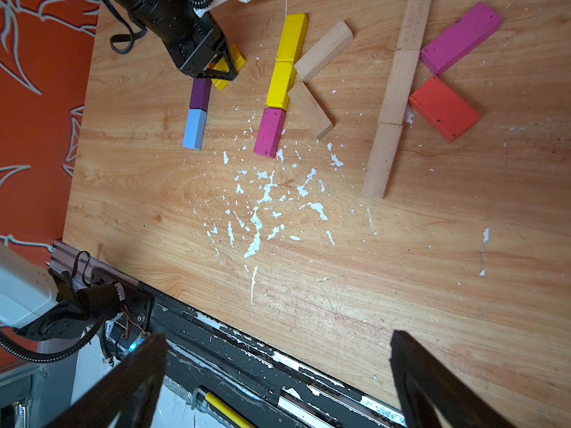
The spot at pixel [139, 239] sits forty-six centimetres from the camera.
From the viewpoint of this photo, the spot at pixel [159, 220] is forty-four centimetres away.
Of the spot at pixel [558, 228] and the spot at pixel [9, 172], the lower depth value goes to the spot at pixel [558, 228].
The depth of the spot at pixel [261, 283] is thirty-four centimetres.
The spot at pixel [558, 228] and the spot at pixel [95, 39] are ninety-one centimetres apart.
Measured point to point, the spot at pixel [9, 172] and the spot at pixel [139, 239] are thirty-seven centimetres apart.
